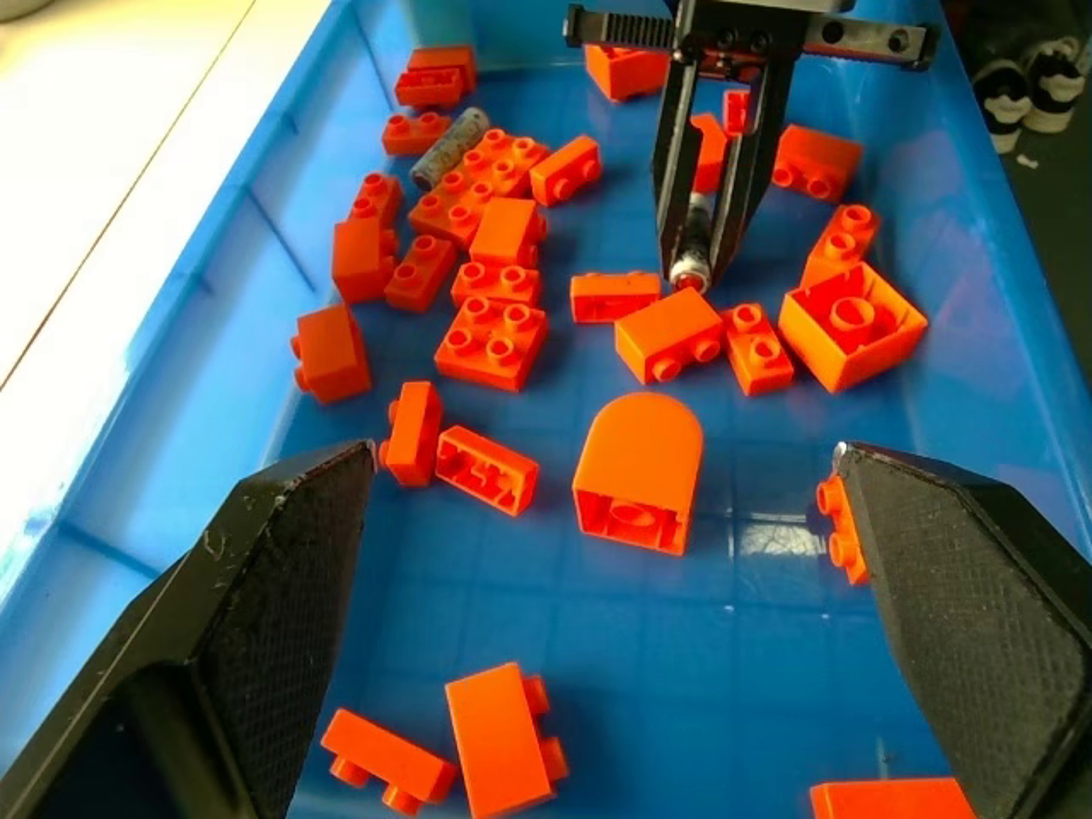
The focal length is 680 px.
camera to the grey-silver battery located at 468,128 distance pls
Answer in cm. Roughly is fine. Approx. 29 cm
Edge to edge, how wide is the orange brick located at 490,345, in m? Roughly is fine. Approx. 0.03 m
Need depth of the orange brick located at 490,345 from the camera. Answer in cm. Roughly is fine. Approx. 22 cm
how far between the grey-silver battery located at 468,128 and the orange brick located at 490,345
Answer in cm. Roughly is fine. Approx. 12 cm
